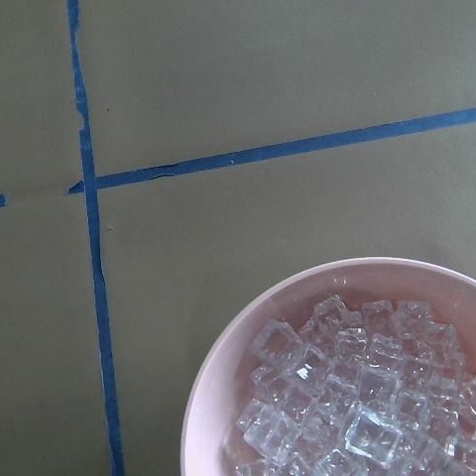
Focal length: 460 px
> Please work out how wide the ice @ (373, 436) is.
Approximately 0.030m.
